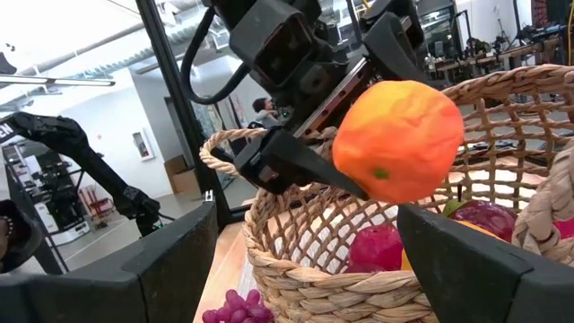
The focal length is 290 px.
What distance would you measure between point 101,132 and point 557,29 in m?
7.759

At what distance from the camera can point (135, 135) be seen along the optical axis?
5350 mm

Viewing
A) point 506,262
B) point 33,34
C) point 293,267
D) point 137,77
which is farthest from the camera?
point 137,77

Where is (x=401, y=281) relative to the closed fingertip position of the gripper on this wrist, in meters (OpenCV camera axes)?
(0.034, 0.027, 0.005)

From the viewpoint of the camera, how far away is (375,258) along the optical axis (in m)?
0.309

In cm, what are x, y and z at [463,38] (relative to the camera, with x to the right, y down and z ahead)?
(293.5, -207.9, 482.5)

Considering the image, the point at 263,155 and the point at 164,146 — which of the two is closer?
the point at 263,155

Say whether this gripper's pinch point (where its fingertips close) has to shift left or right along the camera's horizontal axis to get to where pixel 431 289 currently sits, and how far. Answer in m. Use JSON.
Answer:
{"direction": "right", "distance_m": 0.034}

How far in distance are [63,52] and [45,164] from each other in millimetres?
1758

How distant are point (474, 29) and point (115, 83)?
6.243 m

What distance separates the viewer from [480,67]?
4.819 m

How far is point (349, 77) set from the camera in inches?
9.14

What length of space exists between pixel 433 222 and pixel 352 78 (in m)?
0.166

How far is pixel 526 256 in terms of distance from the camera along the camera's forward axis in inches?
2.63

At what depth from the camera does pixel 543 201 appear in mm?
81

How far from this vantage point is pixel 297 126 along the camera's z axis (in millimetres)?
249

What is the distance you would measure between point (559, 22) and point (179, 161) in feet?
22.150

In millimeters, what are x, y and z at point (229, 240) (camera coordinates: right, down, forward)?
(-136, 184, 698)

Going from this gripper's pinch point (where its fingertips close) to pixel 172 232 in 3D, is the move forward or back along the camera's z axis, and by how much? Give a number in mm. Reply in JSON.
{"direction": "back", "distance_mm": 29}

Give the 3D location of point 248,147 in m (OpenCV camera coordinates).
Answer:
(-0.032, -0.014, 0.252)

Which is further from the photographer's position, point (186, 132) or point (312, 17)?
point (186, 132)

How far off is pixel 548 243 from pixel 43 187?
226.24 inches

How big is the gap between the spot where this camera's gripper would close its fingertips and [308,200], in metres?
0.240

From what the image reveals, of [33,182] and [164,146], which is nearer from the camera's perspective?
[33,182]

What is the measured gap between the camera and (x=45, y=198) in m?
4.375

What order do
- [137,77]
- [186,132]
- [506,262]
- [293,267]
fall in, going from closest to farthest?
[506,262] → [293,267] → [186,132] → [137,77]

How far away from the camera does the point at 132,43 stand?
4.897 metres
